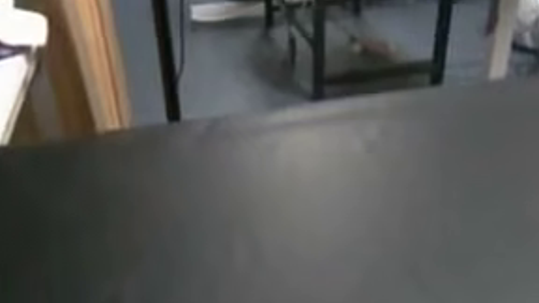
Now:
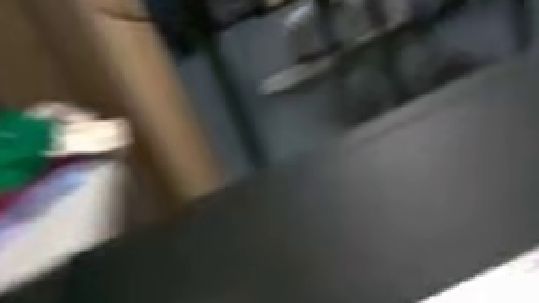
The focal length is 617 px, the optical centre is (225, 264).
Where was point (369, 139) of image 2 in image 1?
[284, 124]
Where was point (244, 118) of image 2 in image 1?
[165, 45]
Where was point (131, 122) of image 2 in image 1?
[49, 21]
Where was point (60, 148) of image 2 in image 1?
out of view
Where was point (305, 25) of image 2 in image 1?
out of view
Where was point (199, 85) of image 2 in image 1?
out of view
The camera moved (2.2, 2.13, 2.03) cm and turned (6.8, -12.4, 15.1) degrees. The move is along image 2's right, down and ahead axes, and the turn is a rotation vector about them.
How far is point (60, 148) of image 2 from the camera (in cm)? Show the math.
In image 1: out of view, so can't triangulate
Depth ≈ 83.4 cm
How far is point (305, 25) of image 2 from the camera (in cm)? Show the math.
In image 1: out of view, so can't triangulate
Depth ≈ 384.4 cm
